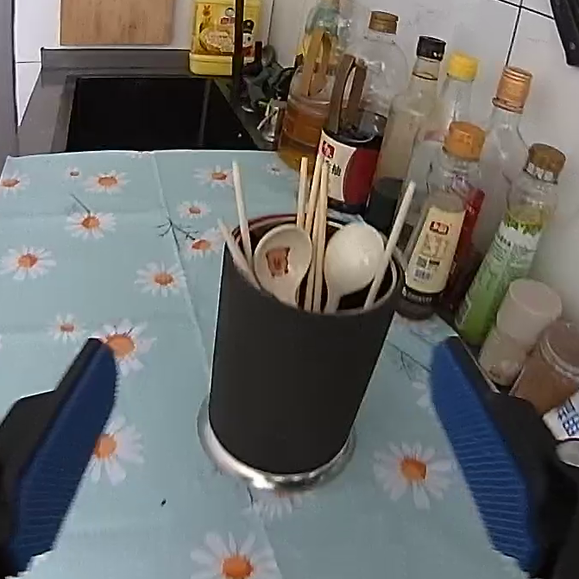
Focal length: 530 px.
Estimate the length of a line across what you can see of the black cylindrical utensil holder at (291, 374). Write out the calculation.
Physical size ~ 9.8 cm
Edge pixels: (214, 355), (370, 376)
Apparent size = sqrt((370 - 214)**2 + (376 - 355)**2) = 157 px
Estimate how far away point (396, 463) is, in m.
0.369
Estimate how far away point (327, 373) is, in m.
0.291
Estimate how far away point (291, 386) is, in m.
0.296
